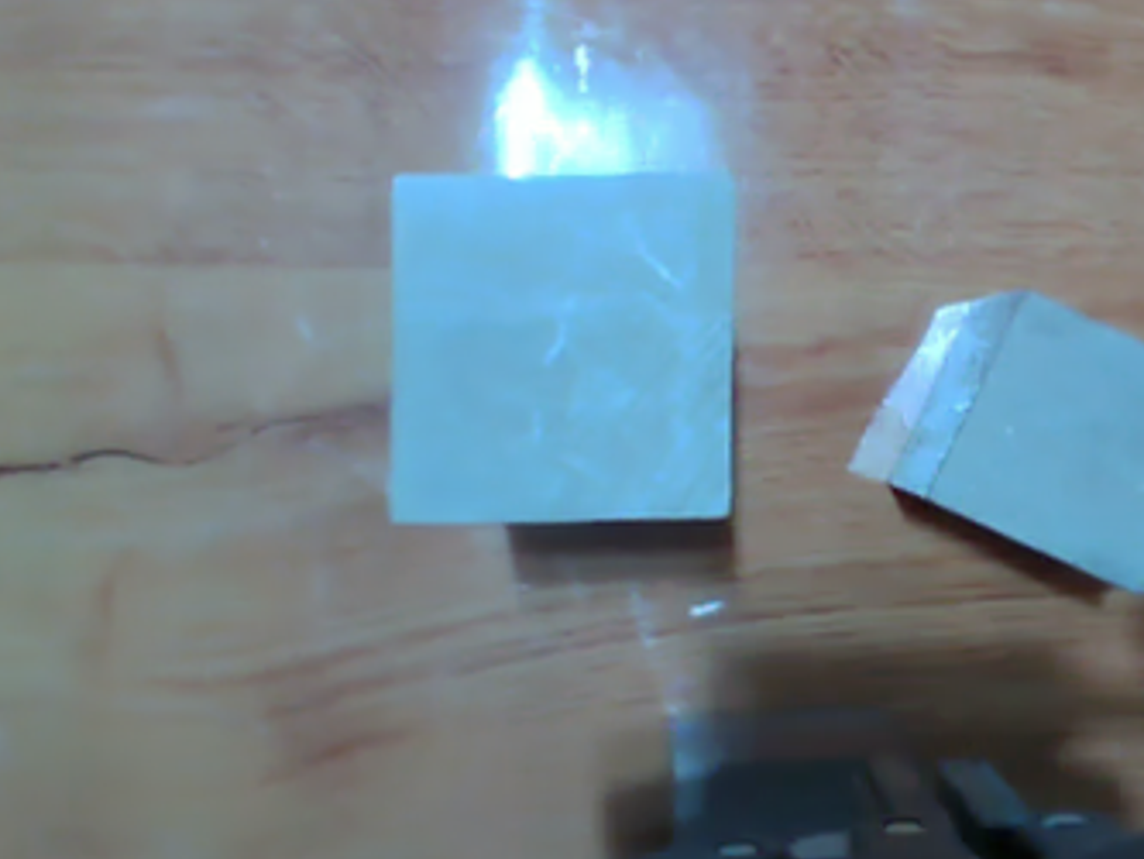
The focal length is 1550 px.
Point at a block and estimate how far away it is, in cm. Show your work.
Pixel: (565, 273)
Edge pixels: (561, 176), (561, 520)
Size in pixels = 520 - 176 = 344 px
Real size ≈ 5.7 cm
Distance = focal length * real size / size in pixels = 1550 * 5.7 / 344 = 25.7 cm
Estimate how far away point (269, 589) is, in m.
0.438
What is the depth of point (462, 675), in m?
0.439
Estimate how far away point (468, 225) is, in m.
0.258
